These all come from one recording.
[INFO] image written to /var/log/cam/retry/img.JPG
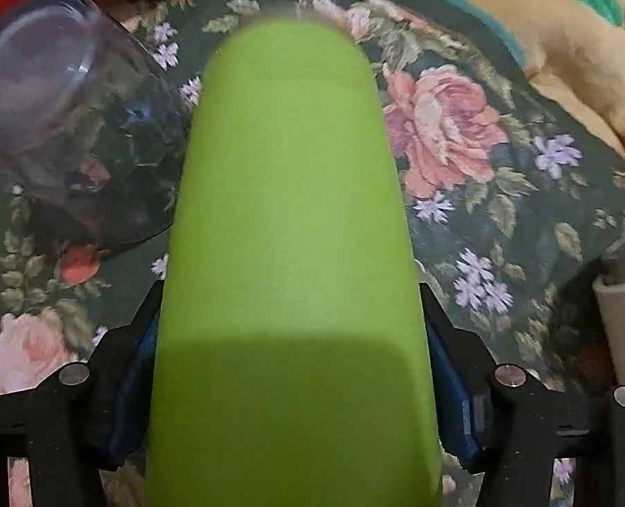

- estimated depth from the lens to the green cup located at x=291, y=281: 3.1 inches
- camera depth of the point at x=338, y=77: 4.2 inches
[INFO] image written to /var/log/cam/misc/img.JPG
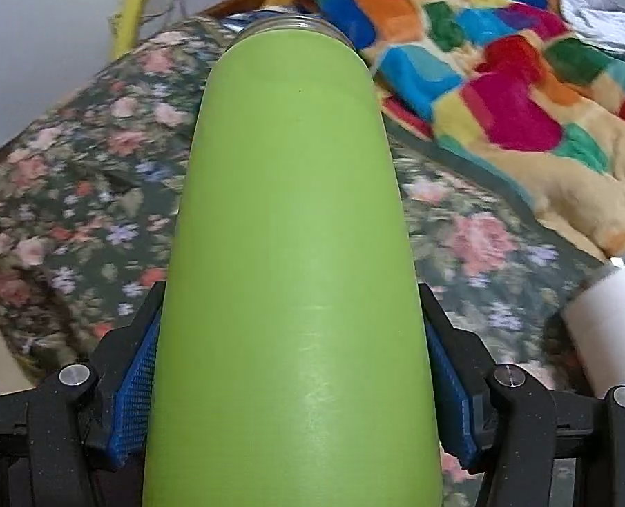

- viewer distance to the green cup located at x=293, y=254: 3.3 inches
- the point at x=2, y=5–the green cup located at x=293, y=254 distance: 50.5 inches
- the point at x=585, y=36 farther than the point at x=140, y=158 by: 6.7 inches
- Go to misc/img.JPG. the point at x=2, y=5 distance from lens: 31.1 inches
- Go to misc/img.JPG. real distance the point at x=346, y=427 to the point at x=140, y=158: 18.7 inches
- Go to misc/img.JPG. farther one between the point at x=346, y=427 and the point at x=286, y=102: The point at x=286, y=102
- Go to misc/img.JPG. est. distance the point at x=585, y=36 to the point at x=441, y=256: 26.5 inches
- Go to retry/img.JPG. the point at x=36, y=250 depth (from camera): 6.5 inches
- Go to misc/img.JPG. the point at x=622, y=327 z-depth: 9.2 inches
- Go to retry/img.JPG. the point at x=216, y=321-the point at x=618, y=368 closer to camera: The point at x=216, y=321
